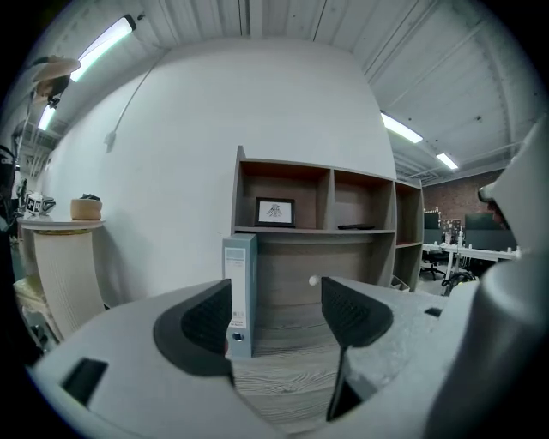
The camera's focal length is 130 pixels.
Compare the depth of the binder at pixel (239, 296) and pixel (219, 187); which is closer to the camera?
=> The binder at pixel (239, 296).
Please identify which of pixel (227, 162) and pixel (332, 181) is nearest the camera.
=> Pixel (332, 181).
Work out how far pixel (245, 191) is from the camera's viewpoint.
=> 49.3 cm.
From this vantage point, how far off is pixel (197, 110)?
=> 49.6 cm.
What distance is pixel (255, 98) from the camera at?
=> 52.1 cm.
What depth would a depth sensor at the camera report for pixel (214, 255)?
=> 48.9 cm.
